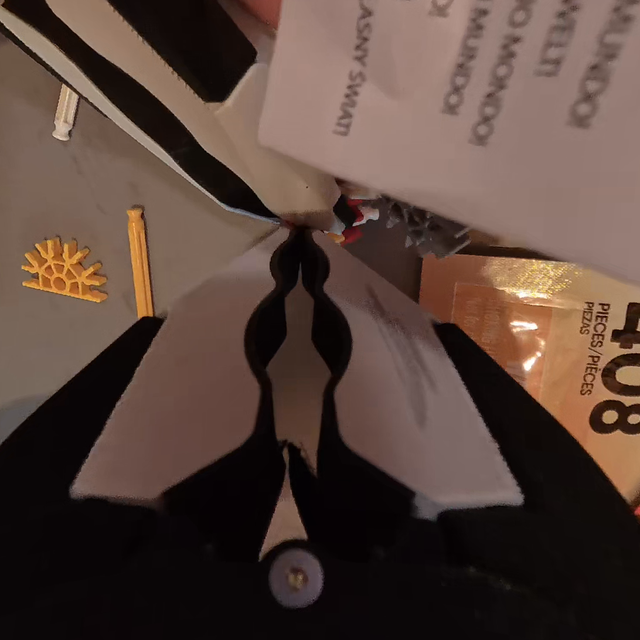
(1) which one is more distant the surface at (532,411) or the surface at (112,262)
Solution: The more distant is the surface at (112,262).
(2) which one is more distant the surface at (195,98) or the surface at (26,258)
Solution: The more distant is the surface at (26,258).
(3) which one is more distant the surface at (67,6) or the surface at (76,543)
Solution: The more distant is the surface at (67,6).
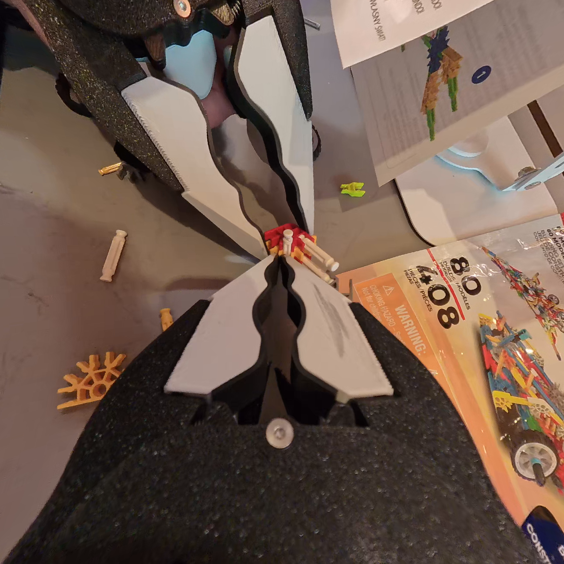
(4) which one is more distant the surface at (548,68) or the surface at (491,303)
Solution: The more distant is the surface at (491,303).
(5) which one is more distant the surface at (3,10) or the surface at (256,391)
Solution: The more distant is the surface at (3,10).
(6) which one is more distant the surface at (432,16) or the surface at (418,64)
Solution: The more distant is the surface at (418,64).
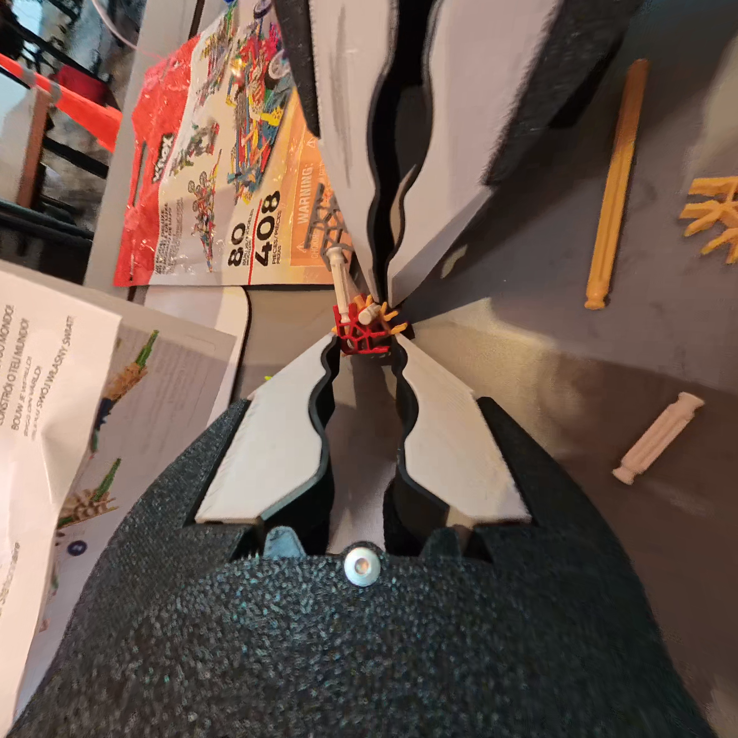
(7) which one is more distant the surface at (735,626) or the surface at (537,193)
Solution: The more distant is the surface at (537,193).
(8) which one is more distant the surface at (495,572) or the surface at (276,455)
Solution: The more distant is the surface at (276,455).
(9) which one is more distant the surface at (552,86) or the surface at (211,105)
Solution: The more distant is the surface at (211,105).
